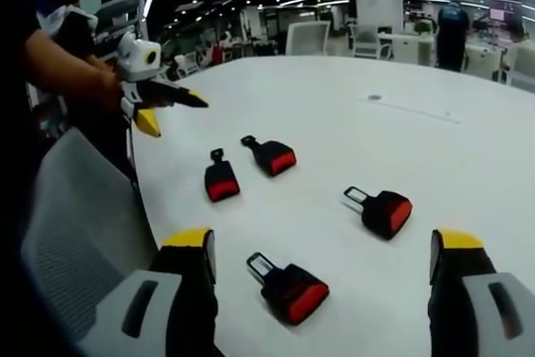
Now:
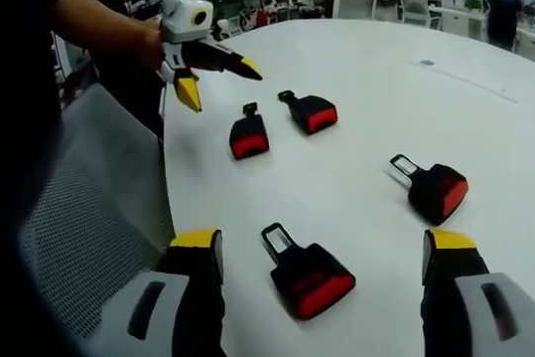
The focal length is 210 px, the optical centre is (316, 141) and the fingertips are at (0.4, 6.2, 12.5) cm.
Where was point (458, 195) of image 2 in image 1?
[403, 214]
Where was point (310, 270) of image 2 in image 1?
[291, 284]
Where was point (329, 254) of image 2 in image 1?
[304, 270]
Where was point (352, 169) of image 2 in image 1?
[313, 203]
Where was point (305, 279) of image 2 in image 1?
[289, 290]
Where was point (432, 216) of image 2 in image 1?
[384, 233]
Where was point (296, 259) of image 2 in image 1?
[278, 278]
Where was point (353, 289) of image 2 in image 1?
[329, 296]
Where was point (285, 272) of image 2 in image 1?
[272, 288]
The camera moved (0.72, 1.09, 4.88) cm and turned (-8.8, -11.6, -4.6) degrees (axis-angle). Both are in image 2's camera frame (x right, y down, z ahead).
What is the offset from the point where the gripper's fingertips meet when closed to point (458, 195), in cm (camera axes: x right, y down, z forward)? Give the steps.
Same point in image 1: (403, 214)
Lens distortion: too large to triangulate
Depth ≈ 15.8 cm
Right of the camera ≈ 13.2 cm
Down from the camera ≈ 5.0 cm
From the fingertips = (right, down, depth) − fingertips = (13.2, 5.0, 15.8) − (0.4, 6.2, 12.5) = (12.8, -1.2, 3.3) cm
Is that point where the fingertips would close? no
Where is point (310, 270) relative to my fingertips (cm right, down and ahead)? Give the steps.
Same point in image 1: (291, 284)
Lens distortion: too large to triangulate
Depth ≈ 13.3 cm
Right of the camera ≈ -0.4 cm
Down from the camera ≈ 9.5 cm
From the fingertips = (right, down, depth) − fingertips = (-0.4, 9.5, 13.3) − (0.4, 6.2, 12.5) = (-0.8, 3.3, 0.8) cm
Is that point where the fingertips would close? no
